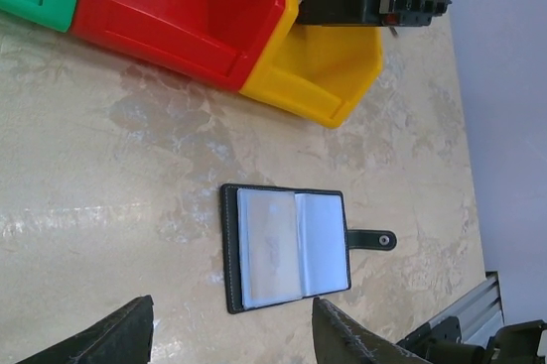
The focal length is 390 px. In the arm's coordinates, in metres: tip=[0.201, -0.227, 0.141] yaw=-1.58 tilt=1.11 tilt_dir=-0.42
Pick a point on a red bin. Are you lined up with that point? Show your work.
Red bin: at (209, 40)
Going straight down, the gripper lands at: (109, 298)
Gap right in the picture ≈ 0.039 m
Gap up in the picture ≈ 0.170 m
Picture right, in the arm's axes = (cos(yaw), sin(yaw)) = (cos(-1.58), sin(-1.58)) = (-0.009, -1.000)
Picture up, in the arm's axes = (-sin(yaw), cos(yaw)) = (1.000, -0.009)
Move = gap right * picture right + gap up * picture up = 0.039 * (-0.009, -1.000) + 0.170 * (1.000, -0.009) = (0.170, -0.041) m
Goal = tip + move = (0.201, -0.227) + (0.170, -0.041) = (0.371, -0.268) m
Length of the move = sqrt(0.170^2 + (-0.041)^2) = 0.175 m
Lined up (within 0.02 m)? 0.175 >= 0.02, so no
